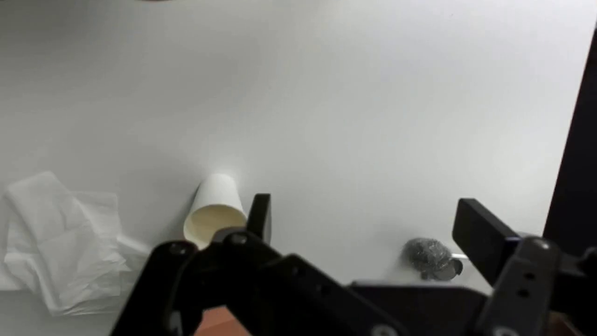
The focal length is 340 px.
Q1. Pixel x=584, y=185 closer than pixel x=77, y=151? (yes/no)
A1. No

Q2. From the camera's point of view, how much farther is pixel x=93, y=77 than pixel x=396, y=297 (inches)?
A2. Approximately 14.3 in

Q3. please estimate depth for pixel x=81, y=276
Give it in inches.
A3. Approximately 21.9 in

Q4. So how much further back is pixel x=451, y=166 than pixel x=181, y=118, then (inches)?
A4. Approximately 5.6 in

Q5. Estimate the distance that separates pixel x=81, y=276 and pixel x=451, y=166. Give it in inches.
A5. Approximately 26.4 in

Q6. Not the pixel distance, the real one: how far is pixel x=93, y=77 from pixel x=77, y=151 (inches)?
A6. Approximately 4.5 in

